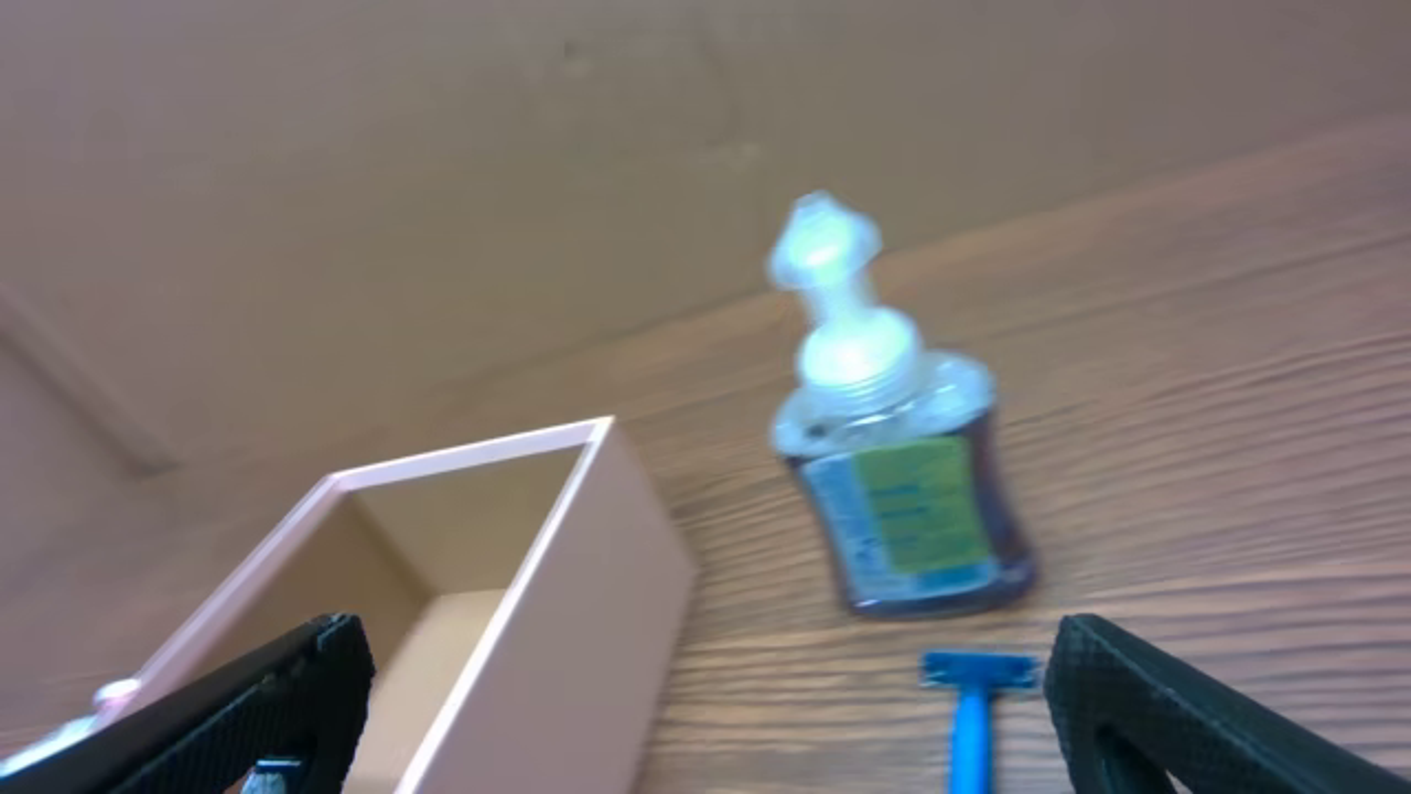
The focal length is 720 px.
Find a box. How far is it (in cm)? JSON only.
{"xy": [497, 548], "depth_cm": 40.0}
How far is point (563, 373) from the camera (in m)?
0.661
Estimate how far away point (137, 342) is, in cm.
79.7
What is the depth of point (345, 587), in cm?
38.6
